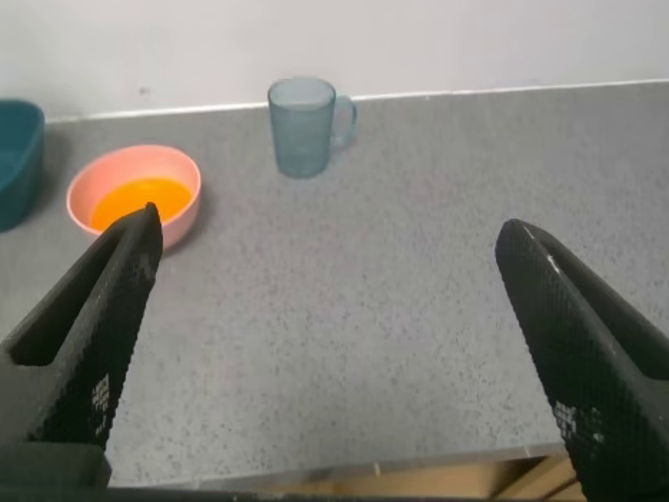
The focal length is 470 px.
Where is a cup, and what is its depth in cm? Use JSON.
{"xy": [295, 115], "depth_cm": 55.4}
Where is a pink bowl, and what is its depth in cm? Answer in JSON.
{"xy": [145, 160], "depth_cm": 57.3}
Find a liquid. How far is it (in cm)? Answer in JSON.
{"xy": [167, 193], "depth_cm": 57.0}
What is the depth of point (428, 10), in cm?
66.7
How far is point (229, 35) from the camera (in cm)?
66.9
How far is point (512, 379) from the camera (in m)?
0.43
